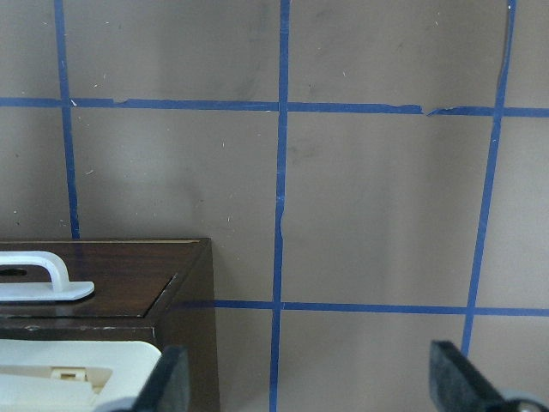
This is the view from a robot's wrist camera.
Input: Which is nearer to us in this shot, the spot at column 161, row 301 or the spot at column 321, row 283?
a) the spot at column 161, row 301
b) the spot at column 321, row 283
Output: a)
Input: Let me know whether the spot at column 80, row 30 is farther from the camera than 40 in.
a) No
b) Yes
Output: a)
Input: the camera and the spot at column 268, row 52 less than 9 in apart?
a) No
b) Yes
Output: a)
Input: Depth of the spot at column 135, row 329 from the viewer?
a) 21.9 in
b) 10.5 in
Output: b)
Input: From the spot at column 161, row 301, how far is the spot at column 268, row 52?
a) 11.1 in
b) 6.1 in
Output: a)
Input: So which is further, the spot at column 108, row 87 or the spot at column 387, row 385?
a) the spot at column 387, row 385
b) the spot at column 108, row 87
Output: a)
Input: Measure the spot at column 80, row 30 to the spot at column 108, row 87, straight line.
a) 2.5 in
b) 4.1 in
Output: a)
